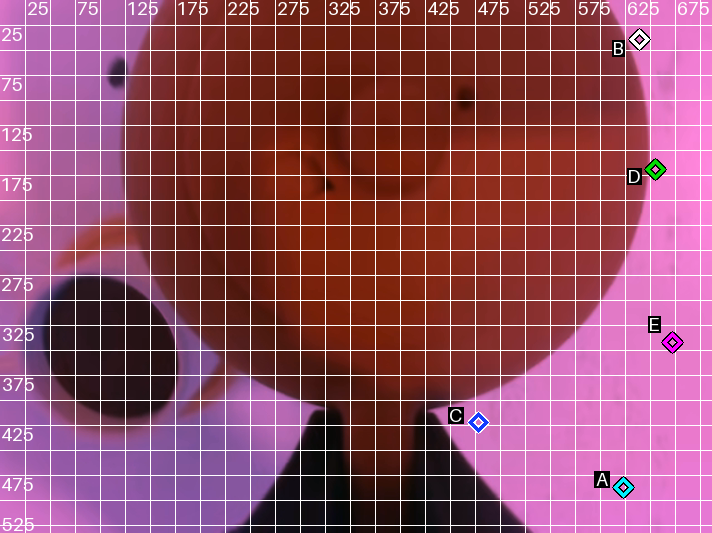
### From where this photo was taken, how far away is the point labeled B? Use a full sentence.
The range from the camera to the point labeled B is 179 millimetres.

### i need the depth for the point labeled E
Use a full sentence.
Along the camera's viewing axis, the point labeled E is 196 millimetres out.

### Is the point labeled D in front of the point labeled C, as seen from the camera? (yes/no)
Yes

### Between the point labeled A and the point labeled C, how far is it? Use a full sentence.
Measured point to point, the point labeled C and the point labeled A are 58 millimetres apart.

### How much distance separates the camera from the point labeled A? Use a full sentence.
From the viewpoint of this photo, the point labeled A is 208 millimetres away.

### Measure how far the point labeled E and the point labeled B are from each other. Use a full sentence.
Taking depth into account, the point labeled E and the point labeled B are 104 millimetres apart.

